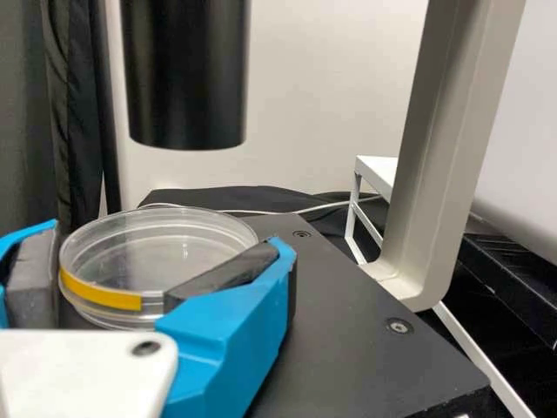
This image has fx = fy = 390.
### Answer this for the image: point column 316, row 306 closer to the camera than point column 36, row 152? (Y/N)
Y.

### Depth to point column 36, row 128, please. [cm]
71.8

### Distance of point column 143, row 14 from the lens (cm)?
11.8

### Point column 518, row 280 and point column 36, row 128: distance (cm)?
77.5

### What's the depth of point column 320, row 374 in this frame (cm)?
14.5

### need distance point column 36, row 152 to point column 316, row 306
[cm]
72.8

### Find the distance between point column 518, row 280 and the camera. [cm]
27.6

